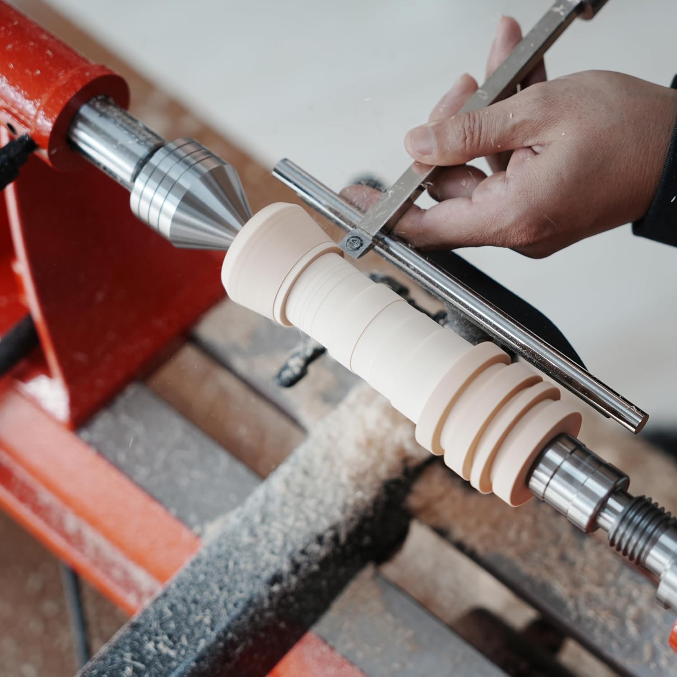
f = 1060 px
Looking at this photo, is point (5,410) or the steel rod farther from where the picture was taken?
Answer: point (5,410)
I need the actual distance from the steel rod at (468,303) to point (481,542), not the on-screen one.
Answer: approximately 8.3 in
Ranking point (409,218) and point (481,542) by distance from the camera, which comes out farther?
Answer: point (481,542)
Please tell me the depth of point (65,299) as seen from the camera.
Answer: approximately 25.1 in
